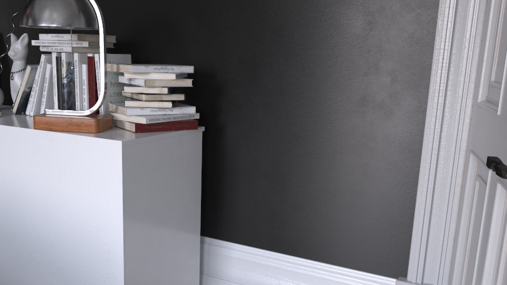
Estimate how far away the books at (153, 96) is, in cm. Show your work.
Opposite edges: (123, 95), (185, 98)
Physical size ≈ 27.2 cm
Size in pixels = sqrt((185 - 123)^2 + (98 - 95)^2) = 62 px
Focal length ≈ 550 px
Depth = focal length * physical size / size in pixels = 550 * 27.2 / 62 = 241.3 cm
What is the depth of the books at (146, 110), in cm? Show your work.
Opposite edges: (108, 109), (195, 109)
Physical size ≈ 38.3 cm
Size in pixels = 195 - 108 = 87 px
Depth = focal length * physical size / size in pixels = 550 * 38.3 / 87 = 242.1 cm
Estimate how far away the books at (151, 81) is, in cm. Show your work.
Opposite edges: (118, 80), (192, 83)
Physical size ≈ 32.0 cm
Size in pixels = sqrt((192 - 118)^2 + (83 - 80)^2) = 74 px
Depth = focal length * physical size / size in pixels = 550 * 32.0 / 74 = 237.8 cm
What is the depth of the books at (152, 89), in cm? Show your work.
Opposite edges: (123, 88), (175, 91)
Physical size ≈ 22.9 cm
Size in pixels = sqrt((175 - 123)^2 + (91 - 88)^2) = 52 px
Depth = focal length * physical size / size in pixels = 550 * 22.9 / 52 = 242.2 cm
